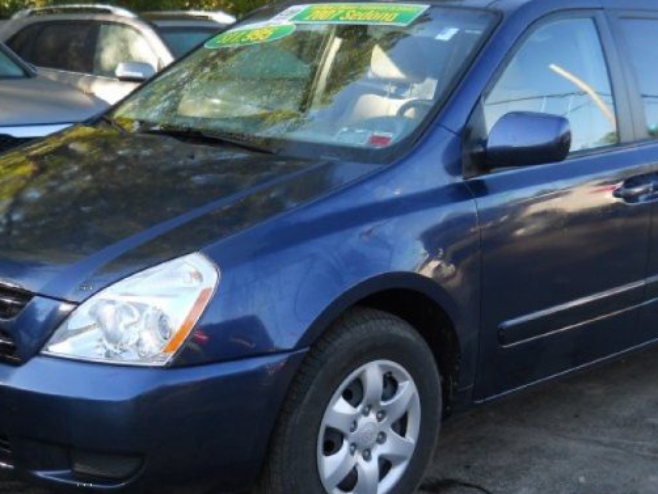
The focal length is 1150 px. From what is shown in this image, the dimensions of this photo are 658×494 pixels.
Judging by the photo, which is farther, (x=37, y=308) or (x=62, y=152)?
(x=62, y=152)

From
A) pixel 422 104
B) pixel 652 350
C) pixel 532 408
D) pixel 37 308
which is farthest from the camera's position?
pixel 652 350

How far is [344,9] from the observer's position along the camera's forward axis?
4.71m

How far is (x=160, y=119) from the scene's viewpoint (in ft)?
15.0

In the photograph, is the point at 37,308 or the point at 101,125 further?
the point at 101,125

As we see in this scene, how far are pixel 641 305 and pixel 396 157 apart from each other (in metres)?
1.49

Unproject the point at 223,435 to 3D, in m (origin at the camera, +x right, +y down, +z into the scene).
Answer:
(-0.30, 0.53, 3.25)

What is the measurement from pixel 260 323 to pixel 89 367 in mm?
488

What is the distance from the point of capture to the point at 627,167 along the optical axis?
4.58m

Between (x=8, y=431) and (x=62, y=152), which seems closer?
(x=8, y=431)

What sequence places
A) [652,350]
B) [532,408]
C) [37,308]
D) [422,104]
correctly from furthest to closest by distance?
1. [652,350]
2. [532,408]
3. [422,104]
4. [37,308]

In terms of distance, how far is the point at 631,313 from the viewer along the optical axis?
468 centimetres

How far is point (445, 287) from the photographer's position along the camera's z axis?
3.81 metres

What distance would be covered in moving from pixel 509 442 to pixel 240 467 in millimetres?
1654

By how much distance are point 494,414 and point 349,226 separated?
1.73 meters

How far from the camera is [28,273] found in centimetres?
333

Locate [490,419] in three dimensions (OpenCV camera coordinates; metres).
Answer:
(0.69, 0.73, 4.89)

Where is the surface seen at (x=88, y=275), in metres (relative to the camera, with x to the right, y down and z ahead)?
(-0.68, 0.08, 3.27)

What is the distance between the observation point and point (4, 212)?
3.71 meters

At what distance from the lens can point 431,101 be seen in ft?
13.3

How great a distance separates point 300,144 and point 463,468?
1374 mm

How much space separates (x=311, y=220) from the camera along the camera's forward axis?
11.5 ft

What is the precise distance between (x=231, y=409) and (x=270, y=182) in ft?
2.62
